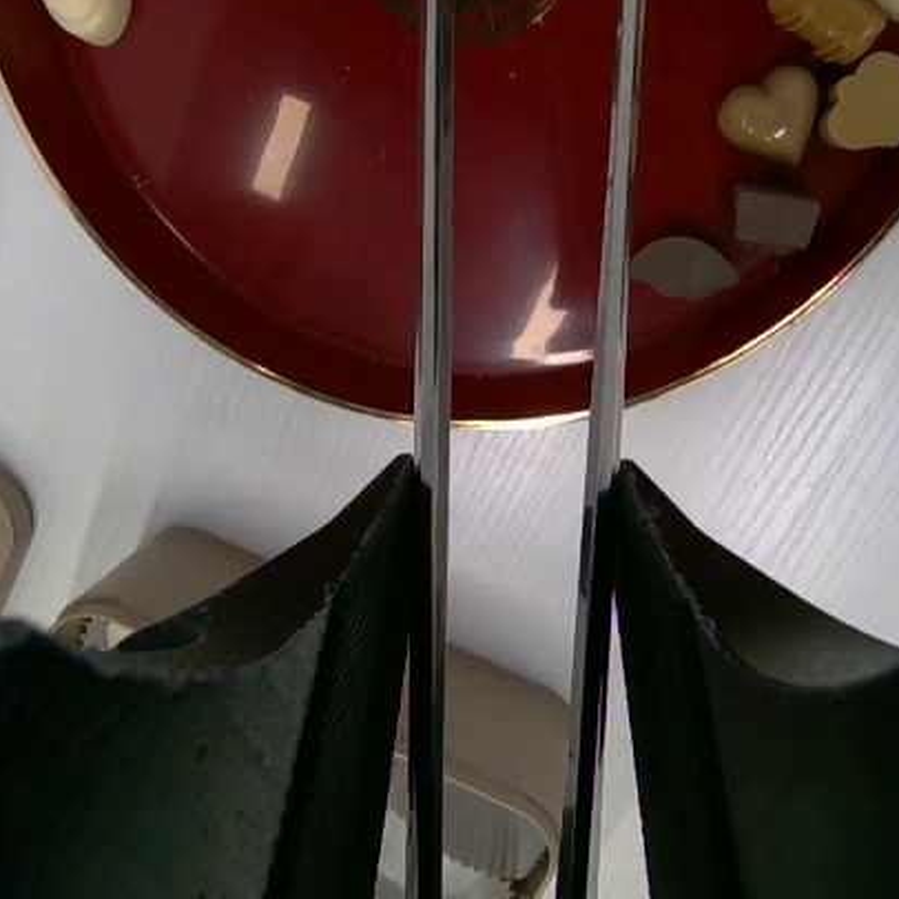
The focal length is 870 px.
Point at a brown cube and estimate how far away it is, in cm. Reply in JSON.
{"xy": [771, 218], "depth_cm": 24.6}
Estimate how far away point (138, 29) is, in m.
0.275
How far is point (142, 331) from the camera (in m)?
0.308
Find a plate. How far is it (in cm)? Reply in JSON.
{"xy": [233, 147], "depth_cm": 28.2}
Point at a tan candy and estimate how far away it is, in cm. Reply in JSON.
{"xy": [815, 3], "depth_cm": 23.0}
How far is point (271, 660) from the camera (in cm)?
6.4
